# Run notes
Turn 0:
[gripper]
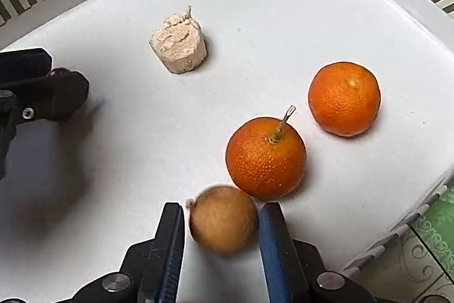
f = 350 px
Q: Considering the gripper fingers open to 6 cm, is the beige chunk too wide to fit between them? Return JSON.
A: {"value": false}
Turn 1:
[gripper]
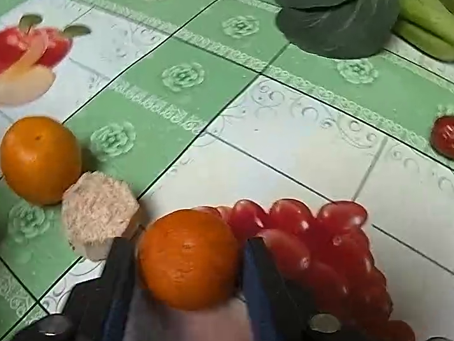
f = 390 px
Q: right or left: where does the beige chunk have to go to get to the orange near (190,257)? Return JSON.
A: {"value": "right"}
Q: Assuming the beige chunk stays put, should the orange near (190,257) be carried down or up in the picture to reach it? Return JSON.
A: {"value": "up"}
